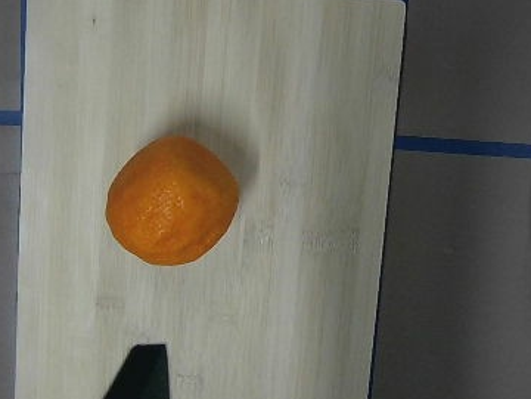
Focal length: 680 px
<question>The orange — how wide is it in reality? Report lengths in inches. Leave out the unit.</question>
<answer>3.0</answer>
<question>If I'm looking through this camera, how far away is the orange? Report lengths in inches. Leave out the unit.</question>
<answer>15.3</answer>
